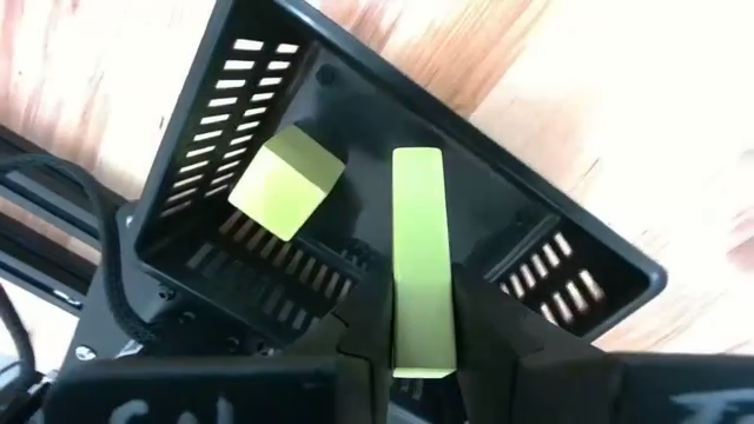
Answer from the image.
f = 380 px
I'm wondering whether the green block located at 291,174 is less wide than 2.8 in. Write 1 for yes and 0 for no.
1
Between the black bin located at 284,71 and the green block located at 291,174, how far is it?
1.6 in
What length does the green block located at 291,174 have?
1.6 in
